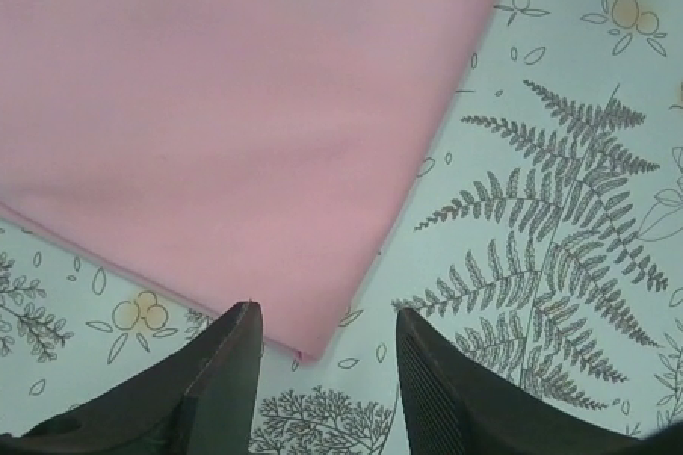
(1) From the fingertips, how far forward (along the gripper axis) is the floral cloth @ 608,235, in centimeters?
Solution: Still 6.3 centimeters.
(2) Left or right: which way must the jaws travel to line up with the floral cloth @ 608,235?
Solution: Right, no doubt.
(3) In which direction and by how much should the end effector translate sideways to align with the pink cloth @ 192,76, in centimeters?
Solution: Looks like 4.6 centimeters to the left.
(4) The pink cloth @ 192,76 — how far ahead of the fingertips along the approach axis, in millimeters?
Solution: Around 93 millimeters to go.
